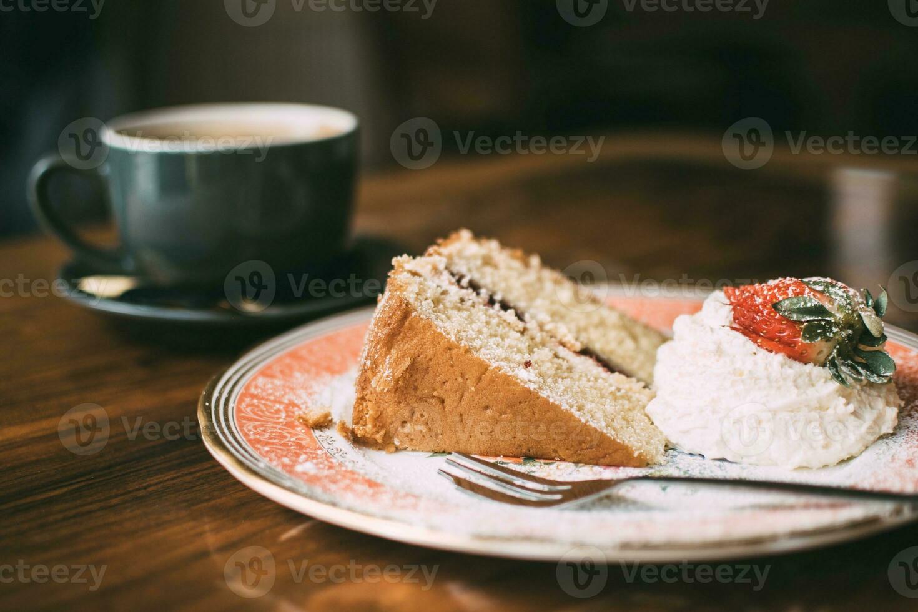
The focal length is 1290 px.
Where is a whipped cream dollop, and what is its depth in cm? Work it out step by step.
Pixel: (759, 399)
Endpoints: (654, 368), (890, 432)
Apparent size = √((890 − 654)² + (432 − 368)²) = 245 px
Real size ≈ 7.0 cm
Distance from the camera = focal length × real size ÷ apparent size = 1290 × 7.0 ÷ 245 = 36.9 cm
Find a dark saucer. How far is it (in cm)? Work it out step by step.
Pixel: (226, 313)
Endpoints: (64, 296), (383, 283)
Apparent size = √((383 − 64)² + (296 − 283)²) = 319 px
Real size ≈ 11.9 cm
Distance from the camera = focal length × real size ÷ apparent size = 1290 × 11.9 ÷ 319 = 48.1 cm
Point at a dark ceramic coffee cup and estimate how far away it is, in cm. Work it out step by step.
Pixel: (211, 188)
Endpoints: (32, 199), (355, 180)
Apparent size = √((355 − 32)² + (199 − 180)²) = 324 px
Real size ≈ 12.4 cm
Distance from the camera = focal length × real size ÷ apparent size = 1290 × 12.4 ÷ 324 = 49.4 cm
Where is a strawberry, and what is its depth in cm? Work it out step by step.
Pixel: (815, 326)
Endpoints: (724, 293), (894, 365)
Apparent size = √((894 − 724)² + (365 − 293)²) = 185 px
Real size ≈ 5.4 cm
Distance from the camera = focal length × real size ÷ apparent size = 1290 × 5.4 ÷ 185 = 37.7 cm
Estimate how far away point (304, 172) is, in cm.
49.4
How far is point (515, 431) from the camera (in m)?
0.375
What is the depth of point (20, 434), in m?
0.405
